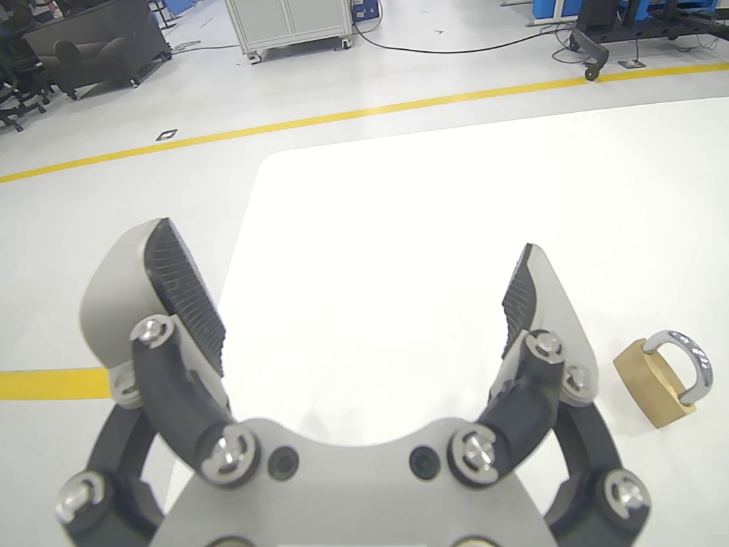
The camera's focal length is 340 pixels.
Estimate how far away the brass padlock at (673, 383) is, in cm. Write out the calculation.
Real size ≈ 4.8 cm
Endpoints: (646, 338), (691, 413)
Apparent size = sqrt((691 - 646)^2 + (413 - 338)^2) = 87 px
Distance = focal length * real size / apparent size = 340 * 4.8 / 87 = 18.8 cm
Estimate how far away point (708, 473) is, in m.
0.172
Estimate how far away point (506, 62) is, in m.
2.264
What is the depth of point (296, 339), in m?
0.271
